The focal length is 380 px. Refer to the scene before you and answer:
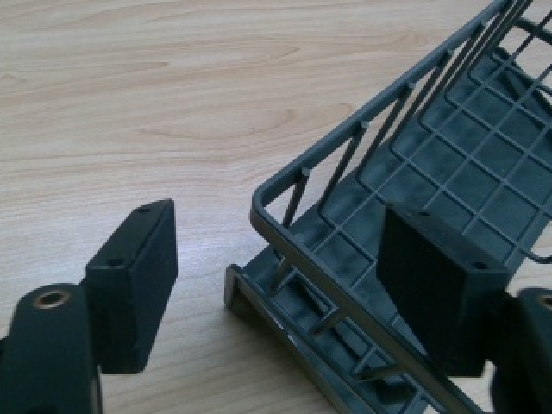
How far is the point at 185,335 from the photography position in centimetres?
17.6

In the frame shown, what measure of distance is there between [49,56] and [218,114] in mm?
126

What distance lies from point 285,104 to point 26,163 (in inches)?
6.50

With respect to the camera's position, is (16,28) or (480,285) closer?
(480,285)

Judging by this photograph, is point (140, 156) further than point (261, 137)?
No

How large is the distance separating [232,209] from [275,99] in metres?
0.09

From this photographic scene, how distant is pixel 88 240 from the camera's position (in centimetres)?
18.7

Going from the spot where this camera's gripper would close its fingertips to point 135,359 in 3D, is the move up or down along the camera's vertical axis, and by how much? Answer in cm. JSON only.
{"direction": "down", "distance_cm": 2.3}

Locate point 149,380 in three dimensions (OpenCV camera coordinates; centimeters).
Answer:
(-5.7, 7.8, 16.4)

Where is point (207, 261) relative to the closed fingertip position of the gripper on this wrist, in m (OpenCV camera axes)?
(-0.035, 0.021, 0.081)

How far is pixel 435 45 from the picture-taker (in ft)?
1.03

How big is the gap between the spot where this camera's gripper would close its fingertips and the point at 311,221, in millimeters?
83

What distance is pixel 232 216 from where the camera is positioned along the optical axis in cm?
20.9

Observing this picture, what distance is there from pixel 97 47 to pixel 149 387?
8.93 inches

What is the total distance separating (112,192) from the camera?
0.20m

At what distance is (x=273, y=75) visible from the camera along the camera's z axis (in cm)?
26.9

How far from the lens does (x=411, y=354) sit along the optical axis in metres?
0.08

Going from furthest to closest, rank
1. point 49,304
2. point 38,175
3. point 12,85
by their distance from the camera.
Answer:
point 12,85
point 38,175
point 49,304

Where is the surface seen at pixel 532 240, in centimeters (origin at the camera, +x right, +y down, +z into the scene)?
(15.1, 2.0, 23.5)

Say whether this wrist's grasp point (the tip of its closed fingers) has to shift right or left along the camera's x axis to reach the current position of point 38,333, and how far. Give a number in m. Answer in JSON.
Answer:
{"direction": "left", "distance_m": 0.036}

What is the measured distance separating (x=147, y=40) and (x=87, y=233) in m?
0.16

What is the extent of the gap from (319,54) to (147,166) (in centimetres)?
16.0

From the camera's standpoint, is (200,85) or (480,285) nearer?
(480,285)

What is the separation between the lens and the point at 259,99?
25.6 cm

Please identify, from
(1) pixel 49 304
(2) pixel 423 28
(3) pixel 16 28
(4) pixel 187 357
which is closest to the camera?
(1) pixel 49 304

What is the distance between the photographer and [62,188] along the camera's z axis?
19.9 centimetres

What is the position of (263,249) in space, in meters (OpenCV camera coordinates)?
(-0.007, 0.023, 0.204)
